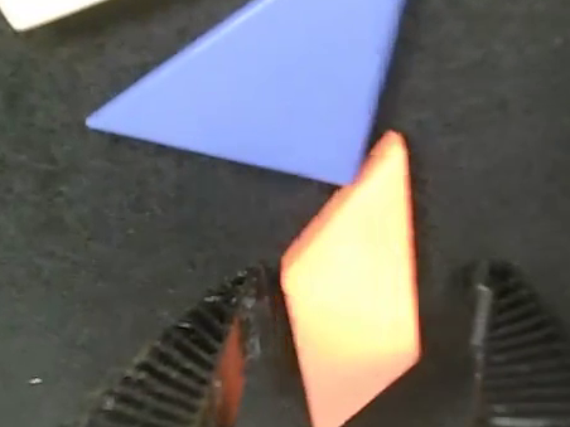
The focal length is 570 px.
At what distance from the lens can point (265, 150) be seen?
101 millimetres

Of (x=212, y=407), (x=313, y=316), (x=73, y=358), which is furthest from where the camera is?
(x=73, y=358)

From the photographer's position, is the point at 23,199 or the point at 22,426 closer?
the point at 23,199

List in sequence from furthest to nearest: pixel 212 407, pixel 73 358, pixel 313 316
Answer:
1. pixel 73 358
2. pixel 313 316
3. pixel 212 407

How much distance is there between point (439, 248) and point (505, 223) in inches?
0.54

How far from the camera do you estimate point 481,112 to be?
4.02 inches

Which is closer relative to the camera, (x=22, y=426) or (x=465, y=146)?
(x=465, y=146)

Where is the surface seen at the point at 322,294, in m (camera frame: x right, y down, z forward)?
(0.007, 0.016, 0.112)

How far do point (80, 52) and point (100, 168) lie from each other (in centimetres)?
2.2

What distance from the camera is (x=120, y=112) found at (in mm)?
100

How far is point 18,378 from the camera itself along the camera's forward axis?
142mm

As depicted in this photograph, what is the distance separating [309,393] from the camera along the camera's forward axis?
12.5 centimetres

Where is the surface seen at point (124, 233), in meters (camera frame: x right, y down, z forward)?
(-0.033, 0.004, 0.120)

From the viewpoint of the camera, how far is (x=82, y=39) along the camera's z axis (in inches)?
4.02

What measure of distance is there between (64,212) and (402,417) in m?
0.090

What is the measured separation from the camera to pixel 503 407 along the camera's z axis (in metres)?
0.085

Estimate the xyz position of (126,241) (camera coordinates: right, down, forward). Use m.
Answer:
(-0.033, 0.006, 0.121)

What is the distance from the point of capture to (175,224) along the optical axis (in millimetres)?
118

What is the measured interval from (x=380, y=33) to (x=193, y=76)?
0.103 ft

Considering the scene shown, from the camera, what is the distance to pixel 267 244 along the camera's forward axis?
4.68 inches

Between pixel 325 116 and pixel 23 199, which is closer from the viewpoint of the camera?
pixel 325 116

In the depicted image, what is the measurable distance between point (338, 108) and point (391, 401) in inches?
2.98

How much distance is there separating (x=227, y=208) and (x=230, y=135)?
0.065 feet
